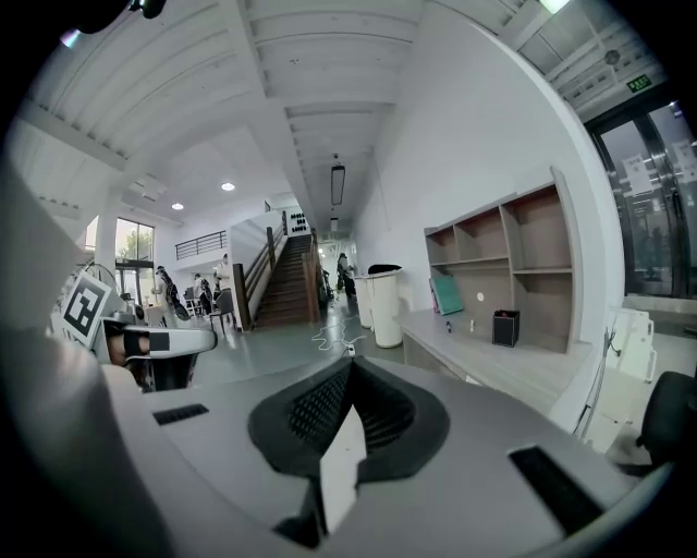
true distance pixel (363, 288) to pixel (493, 214) (m) = 1.7
direct distance pixel (298, 315)–pixel (237, 157) (m) = 3.2
pixel (363, 288) camera range (m) = 2.2
lens-to-pixel (304, 207) distance (m) = 3.5
more distant: pixel (493, 214) or pixel (432, 182) = pixel (432, 182)
camera-to-pixel (237, 157) distance (m) = 2.2
camera depth of pixel (298, 315) (m) = 3.1
